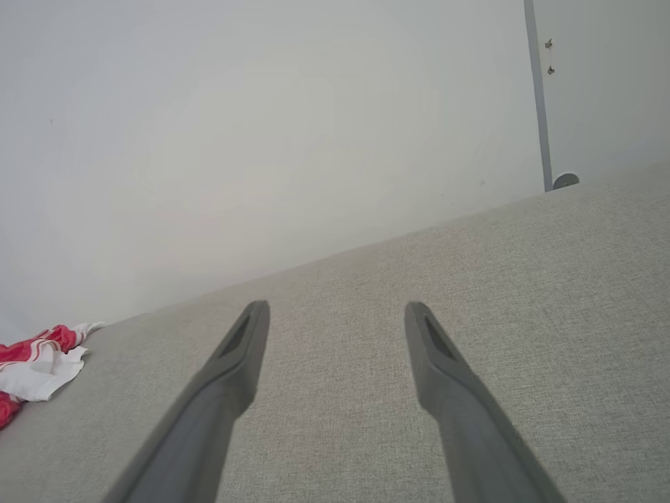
is the spot at pixel (491, 258) nearer to camera compared to the spot at pixel (11, 190)
Answer in JSON.
Answer: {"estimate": true}
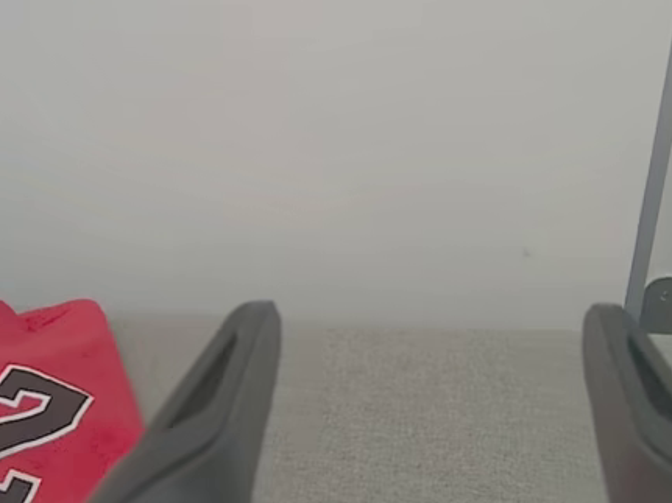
is the spot at pixel (331, 259) nearer to camera compared to the spot at pixel (102, 382)
Answer in JSON.
Answer: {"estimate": false}
